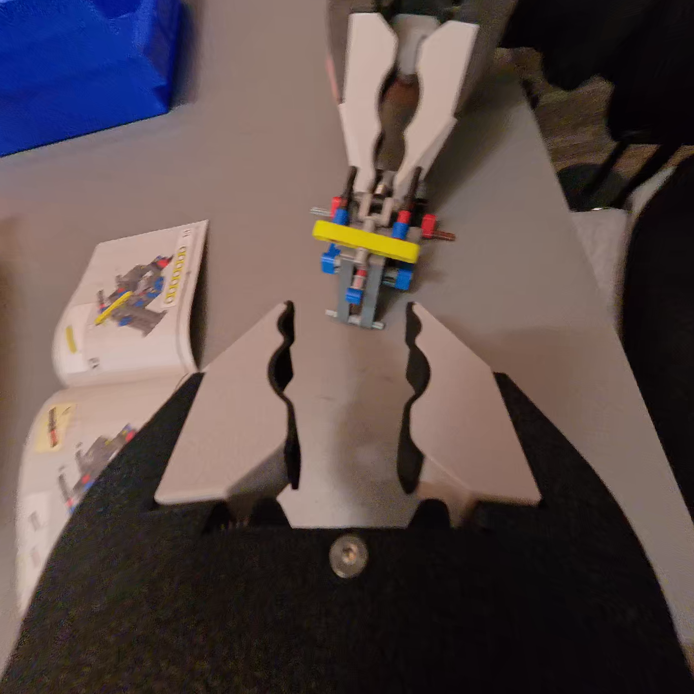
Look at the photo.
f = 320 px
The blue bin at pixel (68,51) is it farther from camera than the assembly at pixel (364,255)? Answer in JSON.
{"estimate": true}
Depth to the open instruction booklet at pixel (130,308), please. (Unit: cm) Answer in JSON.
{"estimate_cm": 23.4}
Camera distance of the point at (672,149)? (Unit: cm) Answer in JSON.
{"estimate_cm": 51.2}
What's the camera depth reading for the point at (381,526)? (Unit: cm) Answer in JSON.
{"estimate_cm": 17.8}
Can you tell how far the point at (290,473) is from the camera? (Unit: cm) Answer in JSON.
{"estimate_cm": 7.5}
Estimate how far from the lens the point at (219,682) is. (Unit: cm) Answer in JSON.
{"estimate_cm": 4.0}
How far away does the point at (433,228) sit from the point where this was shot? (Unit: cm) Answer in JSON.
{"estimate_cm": 20.6}
